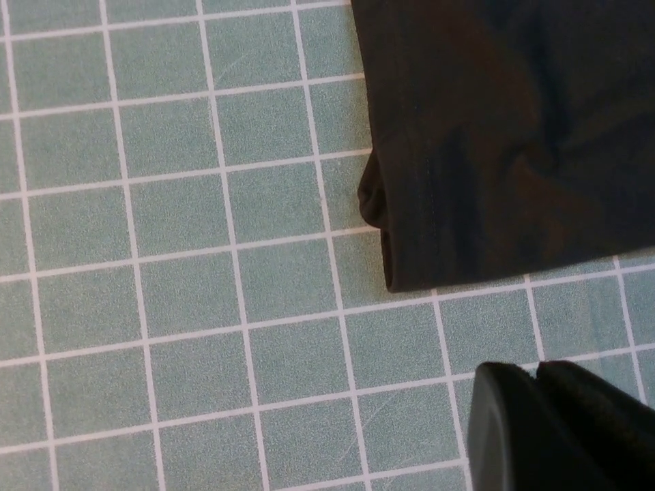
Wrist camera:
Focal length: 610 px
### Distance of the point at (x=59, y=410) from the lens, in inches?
Somewhere near 11.1 inches.

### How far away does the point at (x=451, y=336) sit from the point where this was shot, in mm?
Roughly 309 millimetres.

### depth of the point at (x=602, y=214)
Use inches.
Somewhere near 12.6 inches.

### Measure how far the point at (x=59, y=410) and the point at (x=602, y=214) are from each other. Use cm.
They're about 28.1 centimetres apart.

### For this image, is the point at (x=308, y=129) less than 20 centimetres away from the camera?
no

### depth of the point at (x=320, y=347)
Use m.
Roughly 0.301 metres from the viewpoint.

